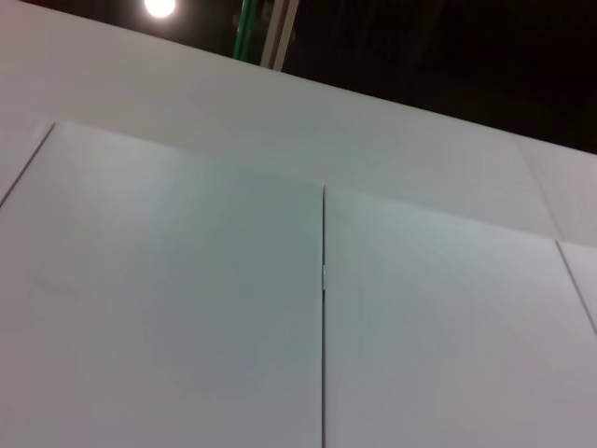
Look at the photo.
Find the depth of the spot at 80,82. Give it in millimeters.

Looks like 904mm.

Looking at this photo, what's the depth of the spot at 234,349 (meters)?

The camera is 0.612m from the spot at 234,349.

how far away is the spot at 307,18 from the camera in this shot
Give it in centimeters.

Roughly 243.3cm.

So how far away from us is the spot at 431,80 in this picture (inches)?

It's 102.5in away.

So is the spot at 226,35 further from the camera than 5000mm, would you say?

No

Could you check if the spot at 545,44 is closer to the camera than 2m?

No

